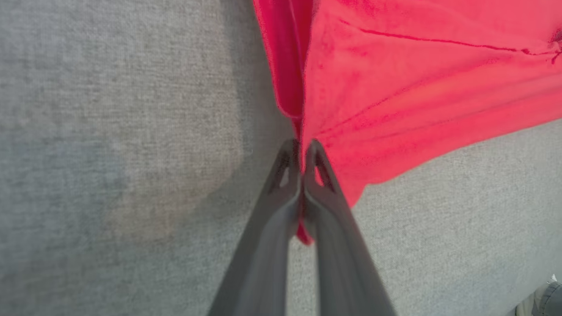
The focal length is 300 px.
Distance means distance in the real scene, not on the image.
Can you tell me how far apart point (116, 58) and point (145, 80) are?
1.0 centimetres

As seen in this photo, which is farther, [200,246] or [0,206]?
[200,246]

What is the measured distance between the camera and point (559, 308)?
0.800m

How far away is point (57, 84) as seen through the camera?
3.21 inches

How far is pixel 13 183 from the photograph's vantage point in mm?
79

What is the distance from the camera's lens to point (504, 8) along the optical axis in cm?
19.6

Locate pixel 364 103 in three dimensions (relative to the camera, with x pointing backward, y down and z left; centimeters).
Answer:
(-13.4, -2.5, -3.8)

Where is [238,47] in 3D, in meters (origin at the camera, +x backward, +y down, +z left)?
(-0.105, -0.039, 0.015)

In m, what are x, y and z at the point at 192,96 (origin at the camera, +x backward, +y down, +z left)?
(-0.098, -0.020, 0.029)

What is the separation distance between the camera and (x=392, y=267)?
15.1 centimetres

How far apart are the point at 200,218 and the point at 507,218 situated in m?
0.215

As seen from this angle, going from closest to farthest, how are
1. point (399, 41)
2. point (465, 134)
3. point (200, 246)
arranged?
point (200, 246), point (399, 41), point (465, 134)

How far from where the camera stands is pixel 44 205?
83mm

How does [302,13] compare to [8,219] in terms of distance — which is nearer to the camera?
[8,219]

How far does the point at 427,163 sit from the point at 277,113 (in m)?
0.093

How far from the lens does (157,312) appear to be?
10.0cm

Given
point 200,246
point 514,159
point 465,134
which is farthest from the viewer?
point 514,159

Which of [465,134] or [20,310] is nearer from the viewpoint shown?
[20,310]

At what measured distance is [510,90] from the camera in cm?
19.5

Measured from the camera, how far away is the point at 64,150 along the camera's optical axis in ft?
0.274

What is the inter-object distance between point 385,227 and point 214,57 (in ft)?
0.359

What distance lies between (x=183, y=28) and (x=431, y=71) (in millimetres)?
129

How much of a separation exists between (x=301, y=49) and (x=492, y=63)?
15.1cm
